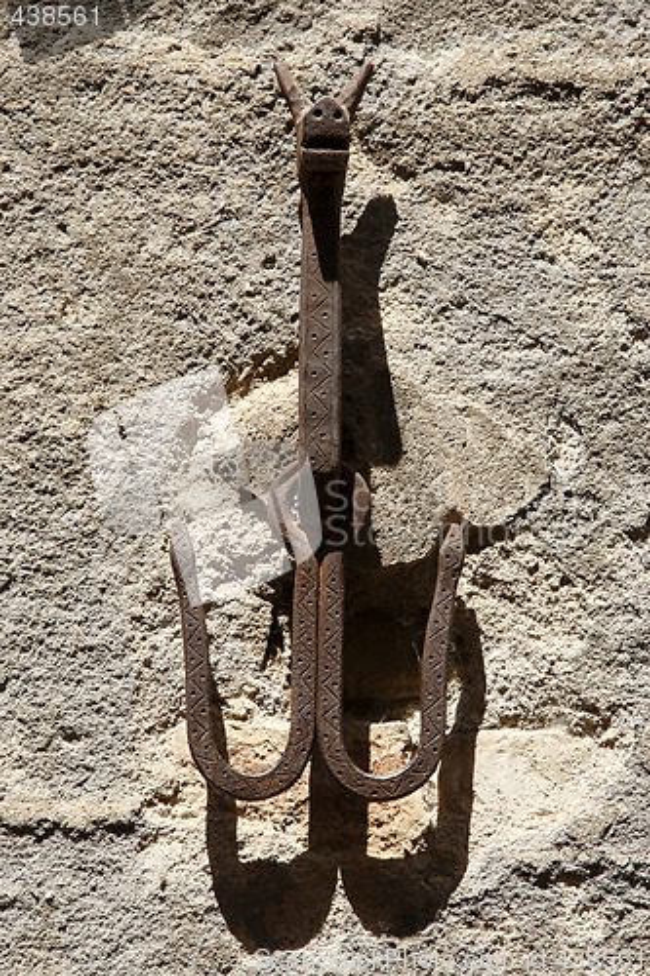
Operator: Judging by the image, how wide do you think the ornate metal hook seen at x=330, y=479 is?
Robot: Close to 10.8 cm.
Operator: From end to end, how long is the curved iron hook seen at x=205, y=680?
Robot: That's around 10.6 cm.
Operator: How far would I have to move to get from the u-shaped metal loop seen at x=426, y=678 to the curved iron hook seen at x=205, y=680 in a straight line?
Robot: My estimate is 8.3 cm.
Operator: In the real world, how wide is the curved iron hook seen at x=205, y=680?
Robot: Maybe 4.9 cm.
Operator: For my lab report, what is the width of the u-shaped metal loop seen at x=426, y=678?
Robot: Best guess: 4.8 cm.
Operator: What length does the u-shaped metal loop seen at x=426, y=678 have?
Robot: Roughly 10.7 cm.
